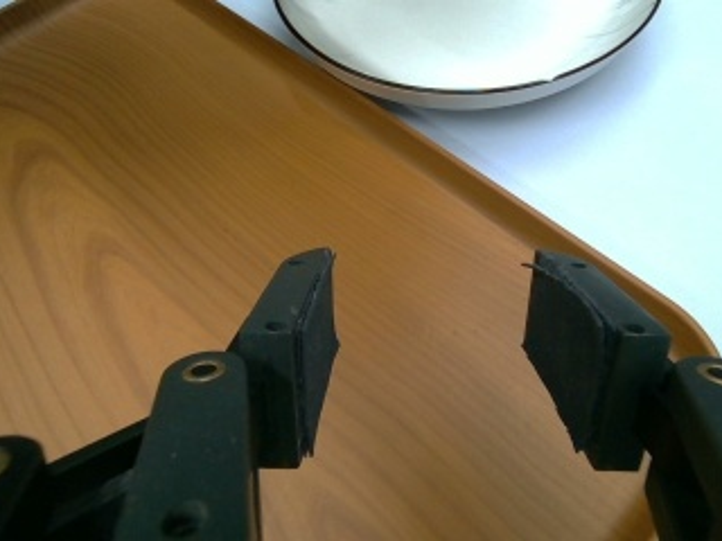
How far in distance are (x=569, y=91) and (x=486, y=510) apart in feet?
0.603

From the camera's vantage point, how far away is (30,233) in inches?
8.24

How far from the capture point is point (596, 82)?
224 millimetres

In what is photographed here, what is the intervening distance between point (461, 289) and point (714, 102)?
0.499ft

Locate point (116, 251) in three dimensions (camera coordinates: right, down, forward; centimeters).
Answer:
(-9.7, -0.8, 20.1)

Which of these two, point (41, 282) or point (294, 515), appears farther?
point (41, 282)

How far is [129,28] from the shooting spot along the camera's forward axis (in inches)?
10.54

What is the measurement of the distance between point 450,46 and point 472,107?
0.055 metres

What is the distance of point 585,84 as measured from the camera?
22.3 cm

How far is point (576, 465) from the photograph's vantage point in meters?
0.148

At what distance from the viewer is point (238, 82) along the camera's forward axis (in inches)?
9.48

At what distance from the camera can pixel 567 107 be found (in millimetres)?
218

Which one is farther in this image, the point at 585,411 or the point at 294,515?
the point at 294,515

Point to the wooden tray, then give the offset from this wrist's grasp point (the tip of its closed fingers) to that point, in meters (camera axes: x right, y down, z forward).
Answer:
[82,204], offset (-0.133, -0.035, 0.102)

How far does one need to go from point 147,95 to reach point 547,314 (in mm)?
224

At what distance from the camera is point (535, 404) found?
0.158 metres

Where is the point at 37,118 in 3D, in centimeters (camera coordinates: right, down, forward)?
(-15.4, -7.3, 24.1)
